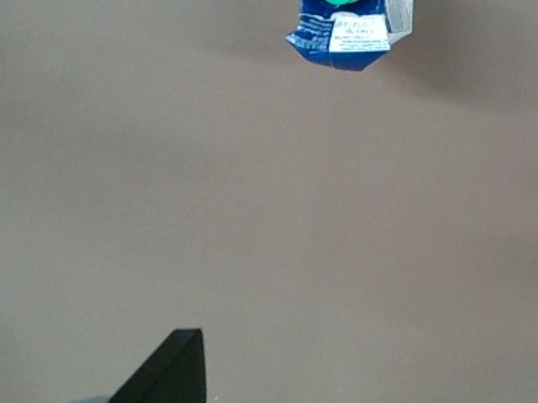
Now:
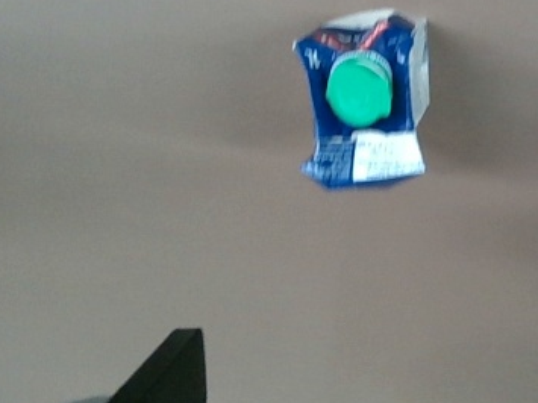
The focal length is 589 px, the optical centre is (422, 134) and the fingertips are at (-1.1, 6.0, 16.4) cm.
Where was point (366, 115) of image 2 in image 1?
out of view
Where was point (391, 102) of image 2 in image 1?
out of view
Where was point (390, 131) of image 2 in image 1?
[363, 13]
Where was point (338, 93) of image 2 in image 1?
out of view
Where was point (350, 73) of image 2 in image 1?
out of view
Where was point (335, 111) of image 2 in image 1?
out of view
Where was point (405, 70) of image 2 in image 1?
out of view
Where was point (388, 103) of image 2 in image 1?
out of view
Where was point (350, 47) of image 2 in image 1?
out of view
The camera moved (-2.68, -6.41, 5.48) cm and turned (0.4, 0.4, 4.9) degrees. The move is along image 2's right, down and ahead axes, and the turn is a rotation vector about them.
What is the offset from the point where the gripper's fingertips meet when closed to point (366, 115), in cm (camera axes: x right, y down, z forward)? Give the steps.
Match in image 1: out of view, so can't triangulate
Estimated depth ≈ 28.1 cm
Right of the camera = (x - centre x) · depth / focal length = (366 - 422) · 28.1 / 589 = -2.7 cm
Down from the camera = (y - centre y) · depth / focal length = (115 - 134) · 28.1 / 589 = -0.9 cm
From the fingertips = (right, down, depth) - fingertips = (-2.7, -0.9, 28.1) - (-1.1, 6.0, 16.4) = (-1.6, -6.9, 11.7) cm
Would closing now pinch that exact spot? no
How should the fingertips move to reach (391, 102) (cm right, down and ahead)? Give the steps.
Match in image 1: out of view, so can't triangulate
Estimated depth ≈ 28.0 cm
Right of the camera = (x - centre x) · depth / focal length = (391 - 422) · 28.0 / 589 = -1.5 cm
Down from the camera = (y - centre y) · depth / focal length = (102 - 134) · 28.0 / 589 = -1.5 cm
From the fingertips = (right, down, depth) - fingertips = (-1.5, -1.5, 28.0) - (-1.1, 6.0, 16.4) = (-0.4, -7.5, 11.6) cm
Would closing now pinch that exact spot? no
